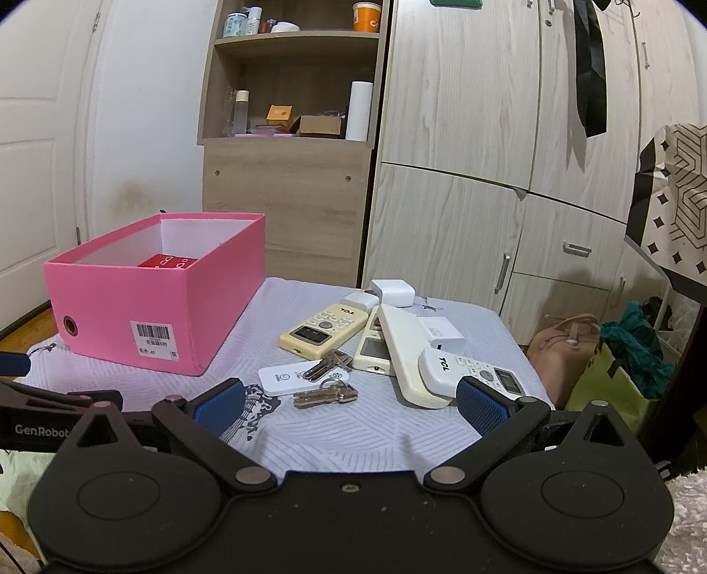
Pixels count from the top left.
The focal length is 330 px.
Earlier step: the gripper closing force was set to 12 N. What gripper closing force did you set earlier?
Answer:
I set the gripper closing force to 12 N.
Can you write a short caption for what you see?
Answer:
Several remote controls and a bunch of keys lie on a cloth-covered surface beside an open box.
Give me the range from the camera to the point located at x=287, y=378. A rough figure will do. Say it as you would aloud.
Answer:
twelve inches
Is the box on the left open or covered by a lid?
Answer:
The box is open, with no lid on top.
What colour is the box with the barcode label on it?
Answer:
Pink
